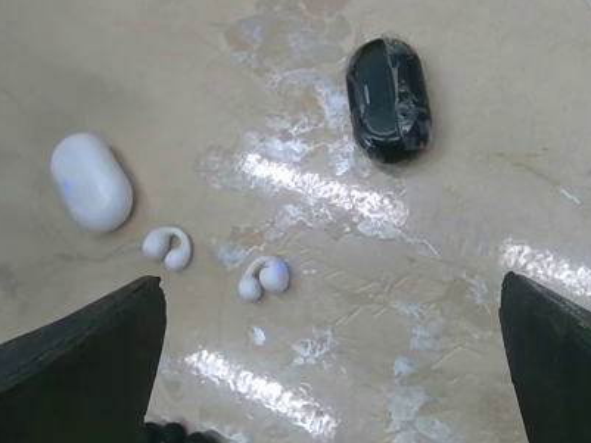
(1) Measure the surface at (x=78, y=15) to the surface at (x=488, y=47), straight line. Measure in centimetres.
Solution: 28.1
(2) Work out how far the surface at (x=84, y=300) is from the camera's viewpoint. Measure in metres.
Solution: 0.352
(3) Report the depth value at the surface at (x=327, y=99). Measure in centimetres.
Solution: 31.8
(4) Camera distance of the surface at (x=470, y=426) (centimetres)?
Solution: 25.4
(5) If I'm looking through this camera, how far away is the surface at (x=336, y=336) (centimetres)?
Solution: 28.7
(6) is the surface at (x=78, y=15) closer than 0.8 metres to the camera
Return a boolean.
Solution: True
